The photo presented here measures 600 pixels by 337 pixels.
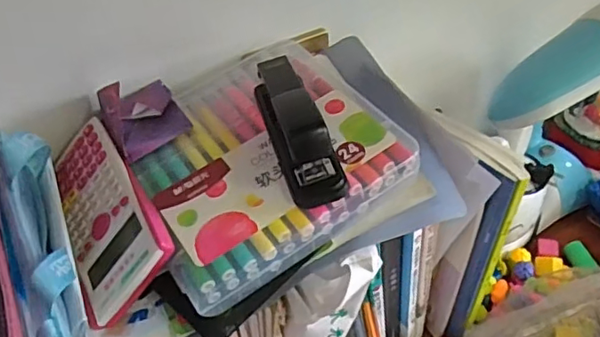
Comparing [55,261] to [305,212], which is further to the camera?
[305,212]

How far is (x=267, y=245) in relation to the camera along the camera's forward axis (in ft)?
1.231

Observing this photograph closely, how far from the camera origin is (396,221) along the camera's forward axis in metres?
0.420

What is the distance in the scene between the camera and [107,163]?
42.1 centimetres

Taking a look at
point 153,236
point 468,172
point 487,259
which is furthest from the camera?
point 487,259

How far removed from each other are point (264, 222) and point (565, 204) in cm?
51.0

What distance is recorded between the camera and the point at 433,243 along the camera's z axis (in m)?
0.519

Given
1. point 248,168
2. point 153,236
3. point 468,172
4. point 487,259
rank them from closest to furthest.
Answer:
point 153,236 → point 248,168 → point 468,172 → point 487,259

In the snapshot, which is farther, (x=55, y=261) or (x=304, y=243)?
(x=304, y=243)

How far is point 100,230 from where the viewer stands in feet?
1.334

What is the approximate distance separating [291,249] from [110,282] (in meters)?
0.122

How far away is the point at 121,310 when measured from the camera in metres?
0.379

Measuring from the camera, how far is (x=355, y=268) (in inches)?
15.40

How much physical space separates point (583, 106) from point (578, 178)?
95 mm

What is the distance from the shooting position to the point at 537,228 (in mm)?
708

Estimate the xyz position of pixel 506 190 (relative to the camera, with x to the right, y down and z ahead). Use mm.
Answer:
(172, 19, 477)

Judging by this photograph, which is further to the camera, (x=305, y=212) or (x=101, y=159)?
(x=101, y=159)

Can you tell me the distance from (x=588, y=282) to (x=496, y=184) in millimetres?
238

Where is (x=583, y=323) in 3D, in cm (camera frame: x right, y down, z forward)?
(30.2, 16.5, 61.1)

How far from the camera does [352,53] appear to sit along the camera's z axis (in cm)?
51.3

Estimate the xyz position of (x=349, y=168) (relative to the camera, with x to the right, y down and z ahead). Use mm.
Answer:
(34, 0, 399)

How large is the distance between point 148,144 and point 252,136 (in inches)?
3.18

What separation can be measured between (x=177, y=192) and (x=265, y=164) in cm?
6.5
